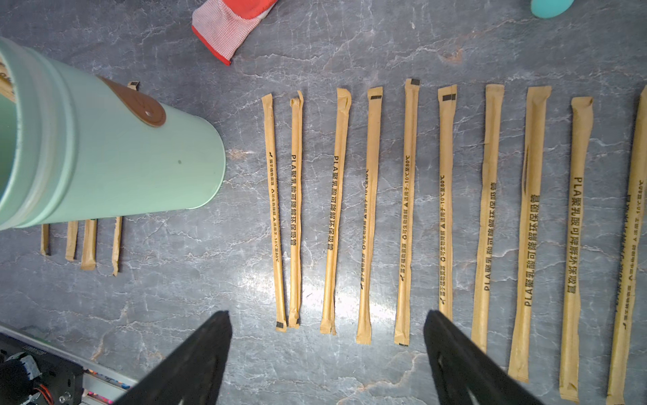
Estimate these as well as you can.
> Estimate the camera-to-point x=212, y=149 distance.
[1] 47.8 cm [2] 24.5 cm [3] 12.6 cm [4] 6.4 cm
2
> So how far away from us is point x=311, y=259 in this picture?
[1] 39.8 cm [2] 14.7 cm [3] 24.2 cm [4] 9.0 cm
3
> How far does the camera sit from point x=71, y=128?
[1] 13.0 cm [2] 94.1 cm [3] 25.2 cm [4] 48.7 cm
1
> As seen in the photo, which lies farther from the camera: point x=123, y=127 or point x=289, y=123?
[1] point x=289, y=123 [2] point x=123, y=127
1
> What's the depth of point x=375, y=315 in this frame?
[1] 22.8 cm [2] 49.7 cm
1
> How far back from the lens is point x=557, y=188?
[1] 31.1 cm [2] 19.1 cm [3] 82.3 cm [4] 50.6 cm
2
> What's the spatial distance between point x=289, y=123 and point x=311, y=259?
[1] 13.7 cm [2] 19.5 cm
1
